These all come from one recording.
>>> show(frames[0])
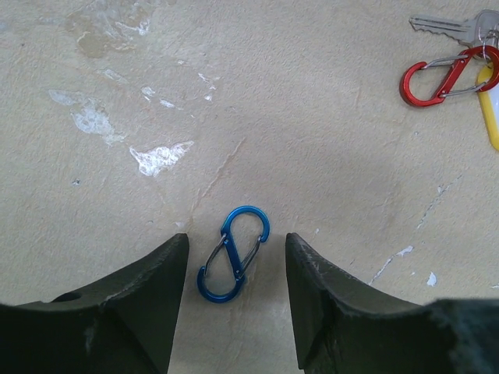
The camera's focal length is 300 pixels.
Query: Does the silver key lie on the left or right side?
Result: right
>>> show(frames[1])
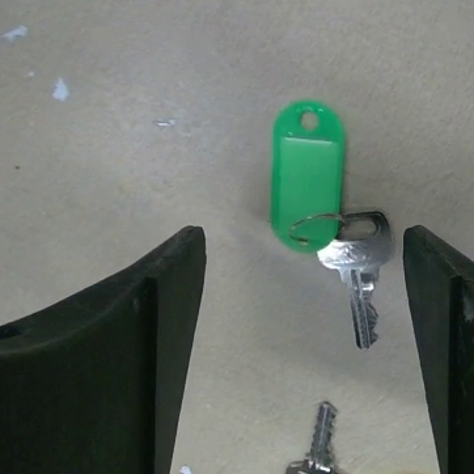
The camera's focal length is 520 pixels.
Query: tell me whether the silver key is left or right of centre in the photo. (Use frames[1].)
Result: right
